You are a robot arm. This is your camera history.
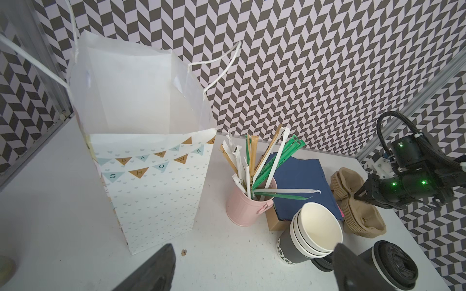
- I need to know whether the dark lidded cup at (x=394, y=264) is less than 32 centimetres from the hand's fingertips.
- Nope.
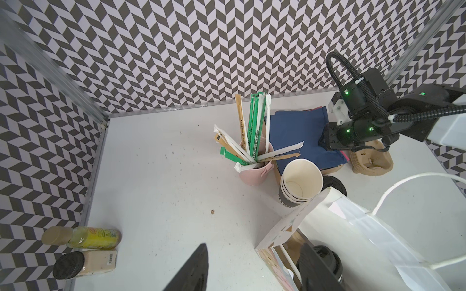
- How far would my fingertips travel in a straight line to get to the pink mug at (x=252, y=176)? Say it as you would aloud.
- Thirty-five centimetres.
